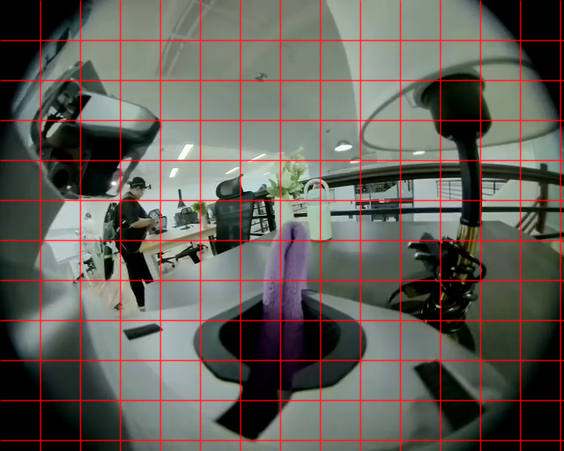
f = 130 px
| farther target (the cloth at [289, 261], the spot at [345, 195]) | the spot at [345, 195] |
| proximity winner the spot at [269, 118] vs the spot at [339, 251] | the spot at [339, 251] |
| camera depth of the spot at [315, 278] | 0.26 m |
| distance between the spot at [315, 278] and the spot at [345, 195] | 7.61 m |
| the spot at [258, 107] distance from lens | 2.50 m |
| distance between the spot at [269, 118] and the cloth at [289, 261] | 3.84 m |
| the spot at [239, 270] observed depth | 0.34 m |
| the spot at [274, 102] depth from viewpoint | 2.57 m |
